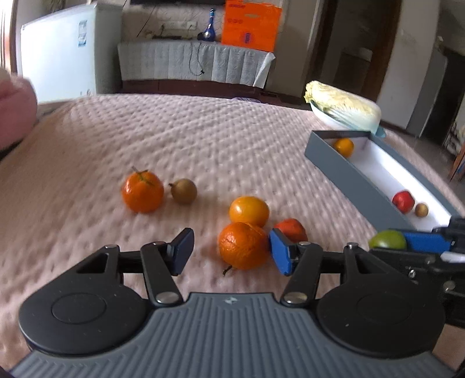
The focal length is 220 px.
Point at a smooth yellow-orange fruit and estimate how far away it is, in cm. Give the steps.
Pixel: (248, 211)
Edge pixels: (229, 206), (269, 214)
Span in the image = sqrt((269 - 229)^2 + (214 - 206)^2) = 41 px
Real span ≈ 3.5 cm
Depth = focal length * real span / span in the image = 220 * 3.5 / 41 = 18.8 cm
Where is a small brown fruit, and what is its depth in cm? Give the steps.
Pixel: (183, 190)
Edge pixels: (180, 179), (187, 204)
Span in the image = sqrt((187 - 180)^2 + (204 - 179)^2) = 26 px
Real span ≈ 2.5 cm
Depth = focal length * real span / span in the image = 220 * 2.5 / 26 = 21.2 cm
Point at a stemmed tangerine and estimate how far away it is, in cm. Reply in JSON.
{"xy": [142, 192], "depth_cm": 17.6}
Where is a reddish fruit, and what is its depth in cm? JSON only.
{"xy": [291, 229], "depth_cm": 15.4}
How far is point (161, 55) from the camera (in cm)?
138.9
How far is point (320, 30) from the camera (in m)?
1.615
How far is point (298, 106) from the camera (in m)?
2.070
